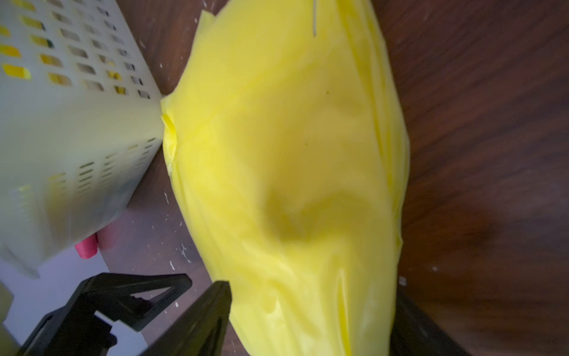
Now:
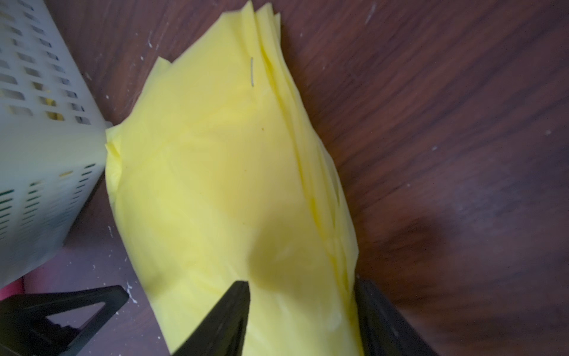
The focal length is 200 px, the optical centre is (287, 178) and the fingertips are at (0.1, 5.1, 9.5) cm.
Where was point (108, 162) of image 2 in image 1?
[165, 134]
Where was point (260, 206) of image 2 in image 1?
[326, 186]
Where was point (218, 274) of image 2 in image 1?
[275, 251]
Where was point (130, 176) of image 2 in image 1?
[181, 146]
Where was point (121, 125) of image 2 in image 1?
[173, 94]
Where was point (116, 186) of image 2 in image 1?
[172, 156]
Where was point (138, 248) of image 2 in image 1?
[194, 216]
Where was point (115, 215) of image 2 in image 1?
[172, 183]
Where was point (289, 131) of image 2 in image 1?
[367, 93]
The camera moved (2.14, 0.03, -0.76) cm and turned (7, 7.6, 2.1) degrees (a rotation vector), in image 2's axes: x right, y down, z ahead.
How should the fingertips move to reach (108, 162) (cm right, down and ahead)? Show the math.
Same point in image 1: (165, 134)
Lens distortion: small
Corrected for the turn = (165, 134) rotated by (-7, -7.6, -2.1) degrees = (127, 161)
Disparity in x = 127 - 108 = 19 px
Pixels from centre = 127 - 287 = -160 px
Depth = (focal length × move right - pixels from centre × move ahead) / disparity = (200 × 2.14 - (-160) × (-0.76)) / 19 = (428 - 121.6) / 19 = 306.4 / 19 = 16.1 cm
Right of the camera = (x - centre x) × depth / focal length = (108 - 287) × 16.1 / 200 = -14.4 cm
Down from the camera = (y - centre y) × depth / focal length = (162 - 178) × 16.1 / 200 = -1.3 cm
From the fingertips = (right, down, depth) - fingertips = (-14.4, -1.3, 16.1) - (0.1, 5.1, 9.5) = (-14.5, -6.4, 6.6) cm
Between the fingers? no
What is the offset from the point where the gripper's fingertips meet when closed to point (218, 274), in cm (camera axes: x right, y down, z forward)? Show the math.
Same point in image 1: (275, 251)
Lens distortion: small
Corrected for the turn = (275, 251) rotated by (-7, -7.6, -2.1) degrees = (250, 283)
Disparity in x = 250 - 218 = 32 px
Pixels from centre = 250 - 287 = -37 px
Depth = (focal length × move right - pixels from centre × move ahead) / disparity = (200 × 2.14 - (-37) × (-0.76)) / 32 = (428 - 28.12) / 32 = 399.88 / 32 = 12.5 cm
Right of the camera ≈ -4.3 cm
Down from the camera ≈ 5.6 cm
From the fingertips = (right, down, depth) - fingertips = (-4.3, 5.6, 12.5) - (0.1, 5.1, 9.5) = (-4.4, 0.5, 3.0) cm
Between the fingers? no
